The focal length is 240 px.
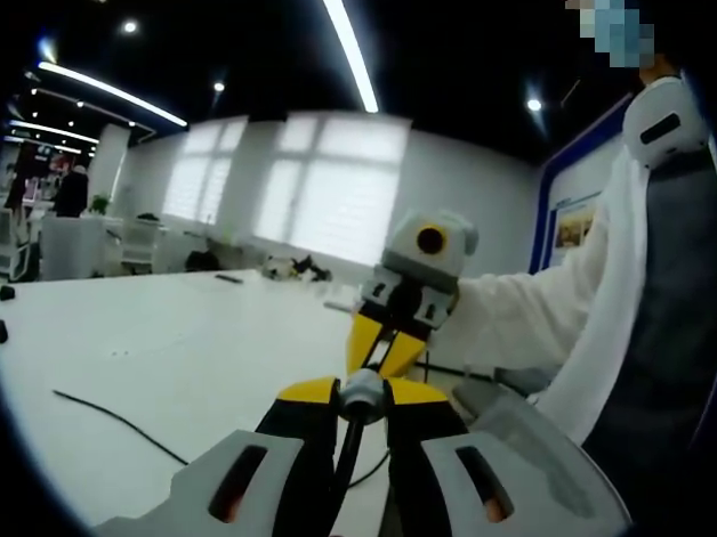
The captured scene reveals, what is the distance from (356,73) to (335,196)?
1.34 m

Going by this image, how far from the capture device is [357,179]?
2.48m

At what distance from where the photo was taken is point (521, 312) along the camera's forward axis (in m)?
0.28

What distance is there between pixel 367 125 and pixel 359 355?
284.7cm

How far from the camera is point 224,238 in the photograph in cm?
270.0

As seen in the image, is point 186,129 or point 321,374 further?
point 186,129

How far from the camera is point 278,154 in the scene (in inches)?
103.99

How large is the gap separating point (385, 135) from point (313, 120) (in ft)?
3.05

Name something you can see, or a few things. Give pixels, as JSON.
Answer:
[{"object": "black cable", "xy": [341, 468]}, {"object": "small pale cable gland", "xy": [363, 393]}]

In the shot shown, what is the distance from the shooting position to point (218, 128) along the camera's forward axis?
2812 millimetres

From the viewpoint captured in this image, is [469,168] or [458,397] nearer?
[458,397]

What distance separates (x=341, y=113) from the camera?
2480 millimetres

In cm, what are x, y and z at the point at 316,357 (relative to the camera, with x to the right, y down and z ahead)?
(-12.5, 26.7, 68.5)

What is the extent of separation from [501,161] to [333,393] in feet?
9.44

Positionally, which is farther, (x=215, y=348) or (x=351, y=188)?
(x=351, y=188)

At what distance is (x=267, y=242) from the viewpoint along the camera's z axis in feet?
8.84

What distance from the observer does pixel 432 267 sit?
0.22 m

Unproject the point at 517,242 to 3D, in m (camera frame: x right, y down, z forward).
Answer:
(1.685, -0.281, 2.152)
